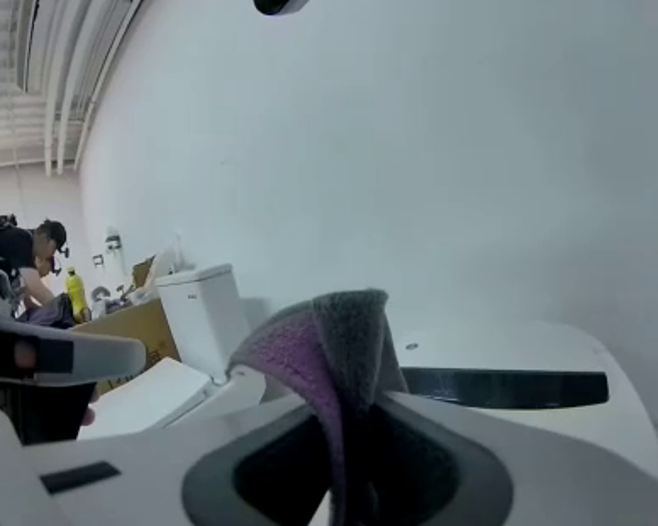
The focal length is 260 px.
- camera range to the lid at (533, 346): 29.4 cm
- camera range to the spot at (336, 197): 57.4 cm
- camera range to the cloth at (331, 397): 8.4 cm
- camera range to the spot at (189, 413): 55.7 cm
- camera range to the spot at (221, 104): 73.6 cm
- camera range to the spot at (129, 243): 150.6 cm
